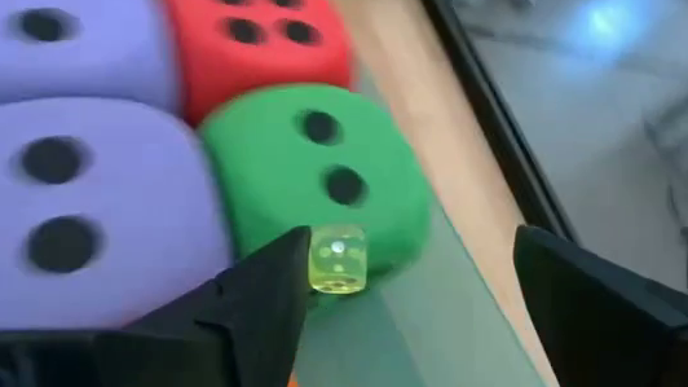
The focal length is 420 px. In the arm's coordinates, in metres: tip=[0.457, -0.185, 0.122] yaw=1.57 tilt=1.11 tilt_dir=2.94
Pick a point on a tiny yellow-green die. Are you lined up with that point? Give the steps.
Tiny yellow-green die: pixel (338, 258)
Where the gripper would land, going straight down: (300, 369)
Gap right in the image ~ -0.019 m (measured parallel to the ground, though from here the point appears right of the landing spot)
Gap up in the image ~ -0.005 m (measured parallel to the ground, though from here the point appears above the landing spot)
Image right, in the arm's axes = (cos(yaw), sin(yaw)) = (cos(1.57), sin(1.57)) = (0.001, 1.000)
Image up, in the arm's axes = (-sin(yaw), cos(yaw)) = (-1.000, 0.001)
Move = gap right * image right + gap up * image up = -0.019 * (0.001, 1.000) + (-0.005) * (-1.000, 0.001) = (0.005, -0.019) m
Target = tip + move = (0.457, -0.185) + (0.005, -0.019) = (0.462, -0.204) m
Distance to move = sqrt(0.005**2 + (-0.019)**2) = 0.01965 m
Lined up (within 0.02 m)? 0.01965 < 0.02, so yes
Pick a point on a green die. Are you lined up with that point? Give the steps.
Green die: pixel (318, 183)
Where the gripper would land, going straight down: (300, 369)
Gap right in the image ~ -0.021 m (measured parallel to the ground, though from here the point appears right of the landing spot)
Gap up in the image ~ 0.034 m
Image right, in the arm's axes = (cos(yaw), sin(yaw)) = (cos(1.57), sin(1.57)) = (0.001, 1.000)
Image up, in the arm's axes = (-sin(yaw), cos(yaw)) = (-1.000, 0.001)
Move = gap right * image right + gap up * image up = -0.021 * (0.001, 1.000) + 0.034 * (-1.000, 0.001) = (-0.034, -0.021) m
Target = tip + move = (0.457, -0.185) + (-0.034, -0.021) = (0.423, -0.206) m
Distance to move = sqrt((-0.034)**2 + (-0.021)**2) = 0.040 m
Lined up (within 0.02 m)? 0.040 >= 0.02, so no
